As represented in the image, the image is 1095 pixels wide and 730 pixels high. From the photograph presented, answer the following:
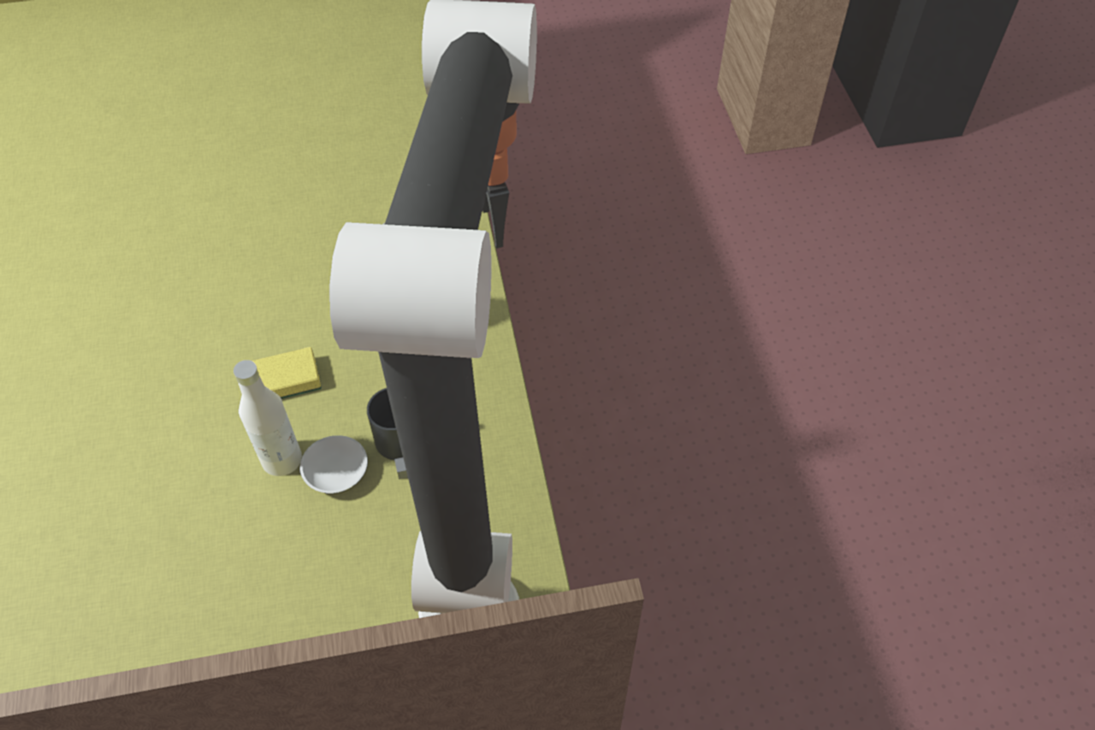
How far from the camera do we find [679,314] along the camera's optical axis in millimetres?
2563

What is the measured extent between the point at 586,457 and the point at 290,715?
140.1 cm

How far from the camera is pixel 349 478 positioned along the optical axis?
1541 mm

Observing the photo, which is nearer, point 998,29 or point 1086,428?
point 1086,428

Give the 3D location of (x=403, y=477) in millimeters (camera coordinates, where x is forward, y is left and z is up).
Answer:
(1542, 213, -166)

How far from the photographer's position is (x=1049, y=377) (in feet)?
8.040

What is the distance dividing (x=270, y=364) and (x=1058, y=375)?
1.830m

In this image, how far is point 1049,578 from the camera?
7.071 feet

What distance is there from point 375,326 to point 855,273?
81.21 inches

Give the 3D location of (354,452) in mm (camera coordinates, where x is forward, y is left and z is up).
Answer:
(1558, 288, -131)

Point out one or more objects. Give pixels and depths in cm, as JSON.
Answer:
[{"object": "sponge", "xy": [290, 373], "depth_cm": 162.0}]

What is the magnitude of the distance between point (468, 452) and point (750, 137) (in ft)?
6.778

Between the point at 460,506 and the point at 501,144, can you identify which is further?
the point at 501,144

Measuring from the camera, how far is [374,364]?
5.467 ft

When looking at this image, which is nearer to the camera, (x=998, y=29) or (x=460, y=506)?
(x=460, y=506)

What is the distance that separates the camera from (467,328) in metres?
0.795

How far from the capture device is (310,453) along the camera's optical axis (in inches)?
60.93

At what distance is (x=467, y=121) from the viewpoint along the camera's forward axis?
0.960 metres
